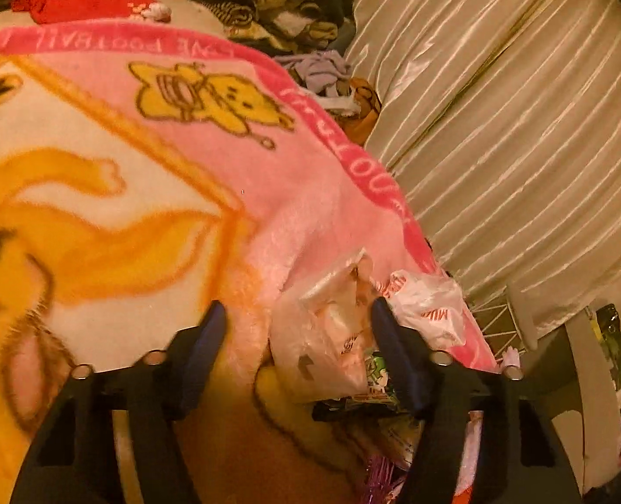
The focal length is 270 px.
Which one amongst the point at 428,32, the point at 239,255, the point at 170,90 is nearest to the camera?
the point at 239,255

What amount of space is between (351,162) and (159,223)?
0.264 meters

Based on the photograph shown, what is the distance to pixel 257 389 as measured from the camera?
118mm

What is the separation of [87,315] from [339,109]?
1249mm

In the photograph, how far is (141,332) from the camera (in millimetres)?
100

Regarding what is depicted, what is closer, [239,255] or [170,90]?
[239,255]

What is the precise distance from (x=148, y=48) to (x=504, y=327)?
147.5cm

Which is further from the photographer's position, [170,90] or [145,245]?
[170,90]

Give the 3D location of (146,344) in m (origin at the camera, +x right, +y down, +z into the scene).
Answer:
(-0.072, 0.042, 0.099)

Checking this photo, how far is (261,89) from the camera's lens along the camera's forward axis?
348mm

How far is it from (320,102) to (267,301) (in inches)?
46.39

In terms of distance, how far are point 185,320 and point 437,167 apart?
1.388 metres

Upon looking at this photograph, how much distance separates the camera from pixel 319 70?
1053 millimetres

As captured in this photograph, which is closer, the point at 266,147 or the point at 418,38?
the point at 266,147

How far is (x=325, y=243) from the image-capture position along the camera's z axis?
215 mm

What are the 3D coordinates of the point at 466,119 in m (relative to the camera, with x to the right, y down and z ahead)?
(0.773, -0.632, 1.039)

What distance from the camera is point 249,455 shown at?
0.092 meters

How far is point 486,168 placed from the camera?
106.0 centimetres

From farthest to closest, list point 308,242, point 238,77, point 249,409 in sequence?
point 238,77
point 308,242
point 249,409

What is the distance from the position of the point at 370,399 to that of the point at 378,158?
131.9cm

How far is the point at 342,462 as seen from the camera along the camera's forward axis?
0.117m

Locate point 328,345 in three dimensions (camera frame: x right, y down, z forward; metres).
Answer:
(0.008, 0.041, 0.114)

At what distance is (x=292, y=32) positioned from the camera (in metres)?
1.067
